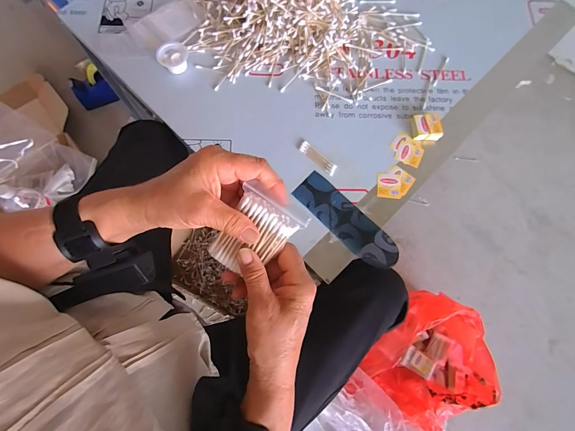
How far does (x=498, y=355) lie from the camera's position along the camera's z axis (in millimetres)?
890

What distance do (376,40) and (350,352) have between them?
561 mm

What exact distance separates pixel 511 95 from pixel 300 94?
92.3 cm

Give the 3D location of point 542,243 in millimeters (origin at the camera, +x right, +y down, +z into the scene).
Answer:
(812, 88, 967)

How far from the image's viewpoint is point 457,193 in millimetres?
980

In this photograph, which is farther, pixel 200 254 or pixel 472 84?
pixel 200 254

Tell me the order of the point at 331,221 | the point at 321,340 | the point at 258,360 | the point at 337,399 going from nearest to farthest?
the point at 258,360
the point at 321,340
the point at 331,221
the point at 337,399

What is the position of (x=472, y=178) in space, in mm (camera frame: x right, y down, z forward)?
(608, -123, 997)

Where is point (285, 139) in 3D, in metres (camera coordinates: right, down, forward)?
(-0.003, -0.132, 0.526)

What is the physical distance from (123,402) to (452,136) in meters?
0.59

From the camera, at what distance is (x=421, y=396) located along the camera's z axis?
72.8 centimetres

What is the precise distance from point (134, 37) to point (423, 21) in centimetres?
56.0

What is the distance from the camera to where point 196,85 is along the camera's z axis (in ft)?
1.81

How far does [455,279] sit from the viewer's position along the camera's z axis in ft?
3.03

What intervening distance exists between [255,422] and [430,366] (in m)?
0.67

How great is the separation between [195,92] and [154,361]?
44.7cm

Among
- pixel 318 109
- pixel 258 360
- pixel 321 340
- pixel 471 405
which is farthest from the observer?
pixel 471 405

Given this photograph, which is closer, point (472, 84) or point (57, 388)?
point (57, 388)

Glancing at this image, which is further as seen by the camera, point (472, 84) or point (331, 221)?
point (472, 84)

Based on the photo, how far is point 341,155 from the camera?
52.1cm

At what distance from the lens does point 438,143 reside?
1.773 feet

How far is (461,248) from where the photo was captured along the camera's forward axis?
94.9cm

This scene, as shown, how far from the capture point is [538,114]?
105.3cm
